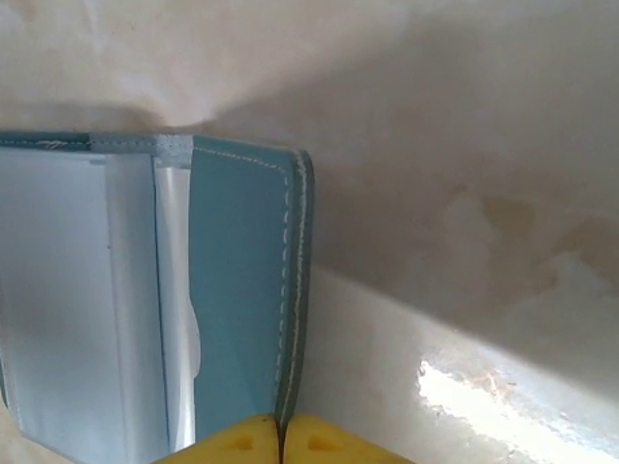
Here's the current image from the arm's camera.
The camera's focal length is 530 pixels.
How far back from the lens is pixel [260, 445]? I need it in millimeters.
Around 78 millimeters
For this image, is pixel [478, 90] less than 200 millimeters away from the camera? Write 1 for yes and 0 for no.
1
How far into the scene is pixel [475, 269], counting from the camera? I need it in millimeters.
Around 111 millimeters
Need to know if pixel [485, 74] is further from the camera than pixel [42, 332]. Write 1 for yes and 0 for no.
0
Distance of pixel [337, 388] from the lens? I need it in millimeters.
Around 131 millimeters
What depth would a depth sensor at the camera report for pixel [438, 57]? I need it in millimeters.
Around 106 millimeters
